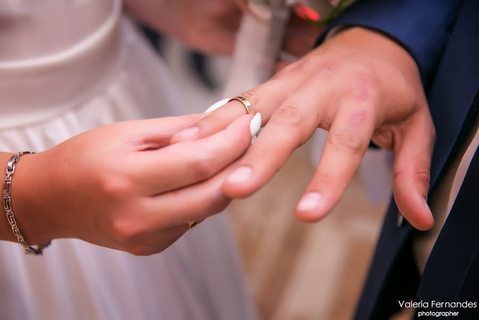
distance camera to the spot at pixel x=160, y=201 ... 30.1 cm
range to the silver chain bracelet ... 33.6 cm
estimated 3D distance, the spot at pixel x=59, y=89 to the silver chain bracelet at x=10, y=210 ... 11.7 cm
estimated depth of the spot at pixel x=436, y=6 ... 38.8 cm
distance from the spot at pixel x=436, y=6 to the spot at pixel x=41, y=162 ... 28.3 cm
